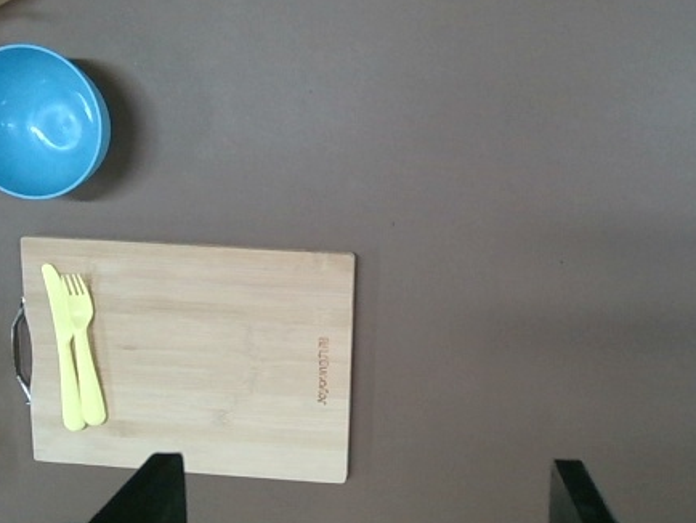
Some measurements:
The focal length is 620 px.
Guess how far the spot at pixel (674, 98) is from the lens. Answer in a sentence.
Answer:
The camera sees the spot at pixel (674, 98) at a depth of 0.546 meters.
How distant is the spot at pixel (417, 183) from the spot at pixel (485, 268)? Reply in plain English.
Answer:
Straight-line distance, the spot at pixel (485, 268) to the spot at pixel (417, 183): 0.105 meters.
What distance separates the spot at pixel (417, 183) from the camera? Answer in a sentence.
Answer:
The camera depth at the spot at pixel (417, 183) is 0.591 meters.
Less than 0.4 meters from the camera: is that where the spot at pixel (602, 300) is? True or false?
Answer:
false
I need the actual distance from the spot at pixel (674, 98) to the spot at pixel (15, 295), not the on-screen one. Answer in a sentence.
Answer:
In the real scene, the spot at pixel (674, 98) and the spot at pixel (15, 295) are separated by 0.676 meters, point to point.
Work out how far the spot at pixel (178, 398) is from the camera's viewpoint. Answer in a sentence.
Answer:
The camera is separated from the spot at pixel (178, 398) by 0.650 meters.
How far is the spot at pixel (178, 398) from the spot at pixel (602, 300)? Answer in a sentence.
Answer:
Measured in 3D, the distance from the spot at pixel (178, 398) to the spot at pixel (602, 300) is 0.435 meters.
